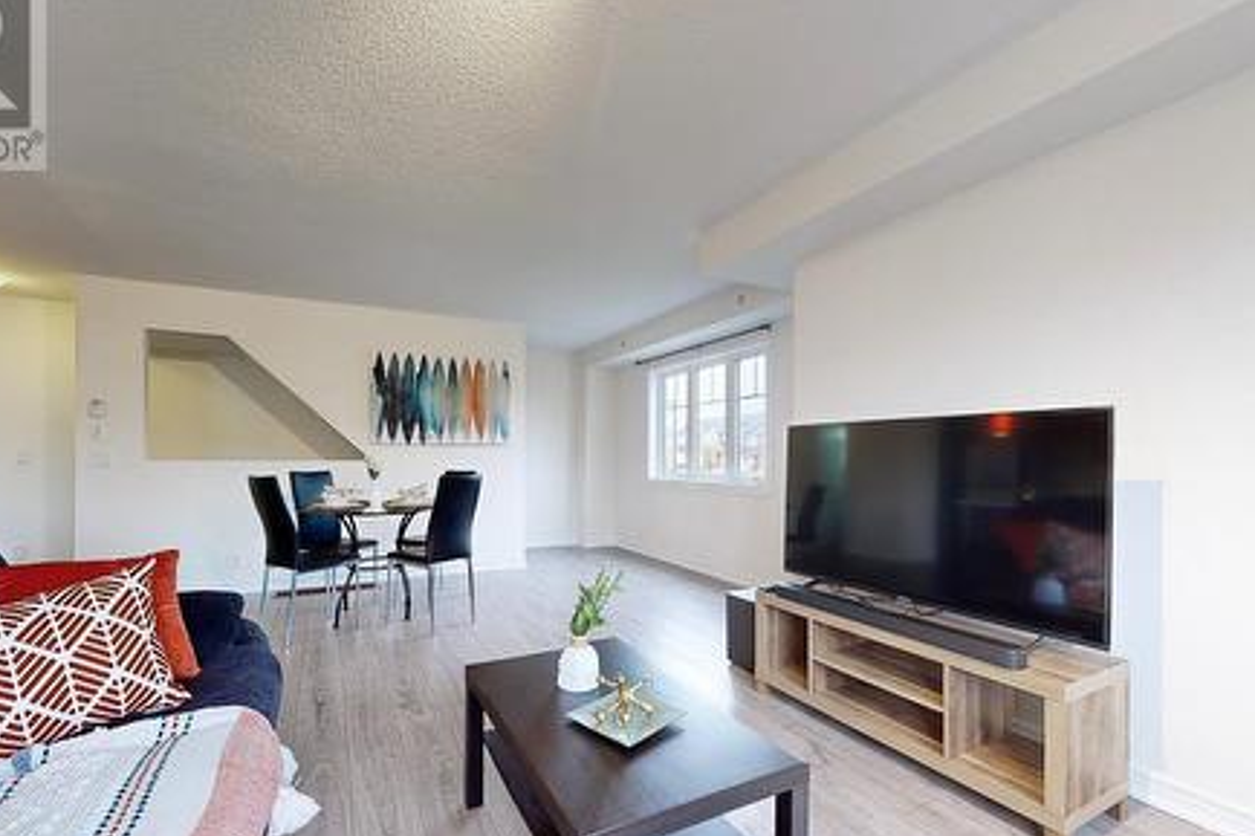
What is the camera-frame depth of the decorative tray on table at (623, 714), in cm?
141.5
